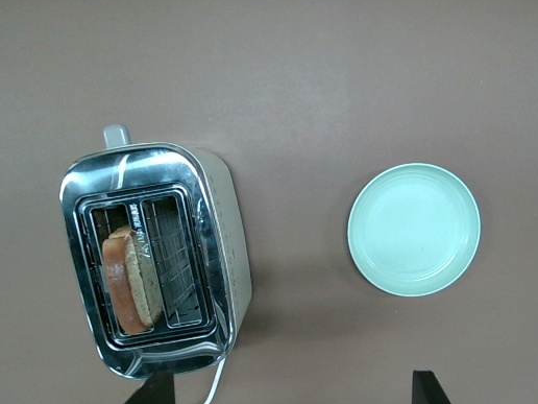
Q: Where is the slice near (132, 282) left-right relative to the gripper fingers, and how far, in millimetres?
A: 170mm to the left
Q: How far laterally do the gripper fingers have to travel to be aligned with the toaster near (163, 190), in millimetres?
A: 149mm to the left
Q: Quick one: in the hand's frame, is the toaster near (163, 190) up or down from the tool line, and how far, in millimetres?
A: 77mm up
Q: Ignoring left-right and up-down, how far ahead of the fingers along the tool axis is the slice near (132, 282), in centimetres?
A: ~22.2cm
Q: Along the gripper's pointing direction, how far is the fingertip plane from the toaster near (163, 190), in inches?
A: ~9.9in
